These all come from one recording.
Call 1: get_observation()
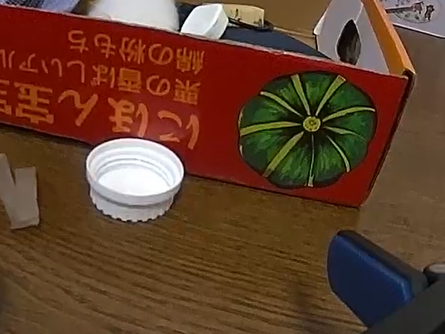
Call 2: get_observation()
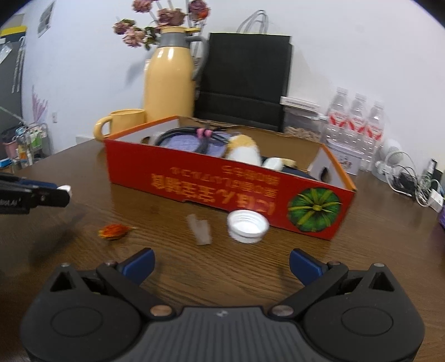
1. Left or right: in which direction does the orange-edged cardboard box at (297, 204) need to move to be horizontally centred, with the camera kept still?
Left.
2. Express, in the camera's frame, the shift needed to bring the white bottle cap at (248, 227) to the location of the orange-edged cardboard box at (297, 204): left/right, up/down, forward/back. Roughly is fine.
54 mm to the right; 23 mm up; 3 mm forward.
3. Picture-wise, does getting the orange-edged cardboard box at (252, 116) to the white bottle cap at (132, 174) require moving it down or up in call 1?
Down.
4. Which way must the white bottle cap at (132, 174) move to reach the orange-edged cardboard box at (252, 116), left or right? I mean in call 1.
Right.
